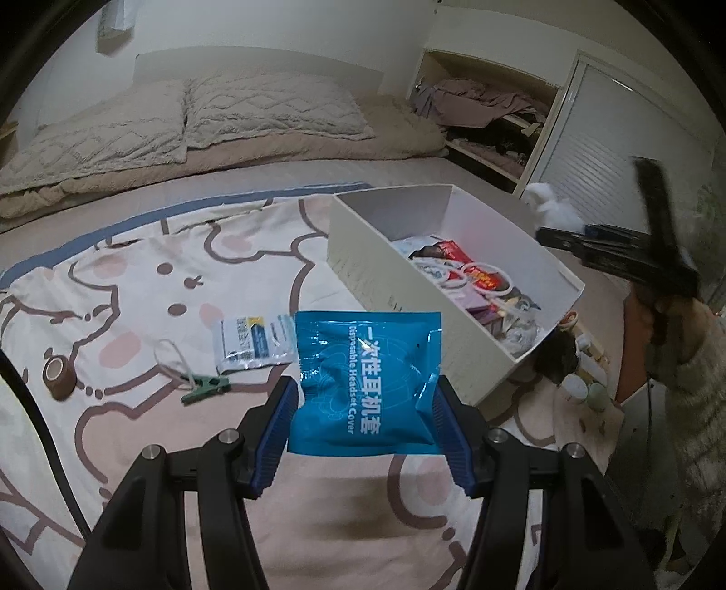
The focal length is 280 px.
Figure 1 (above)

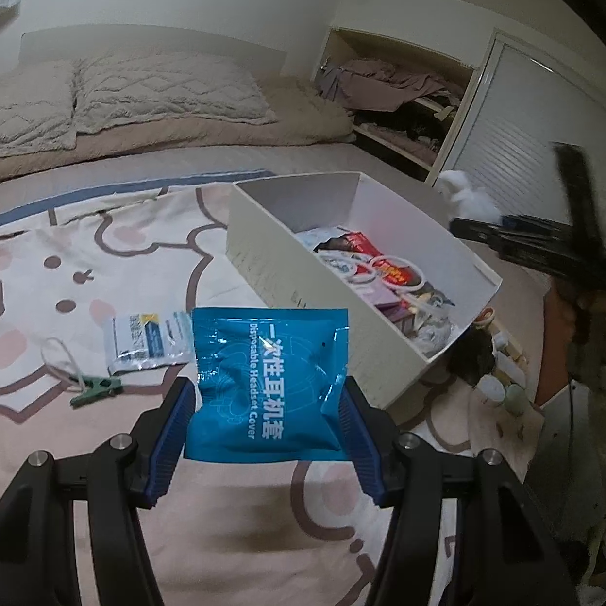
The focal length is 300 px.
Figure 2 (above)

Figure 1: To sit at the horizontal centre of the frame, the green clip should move right.
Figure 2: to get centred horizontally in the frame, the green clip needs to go right.
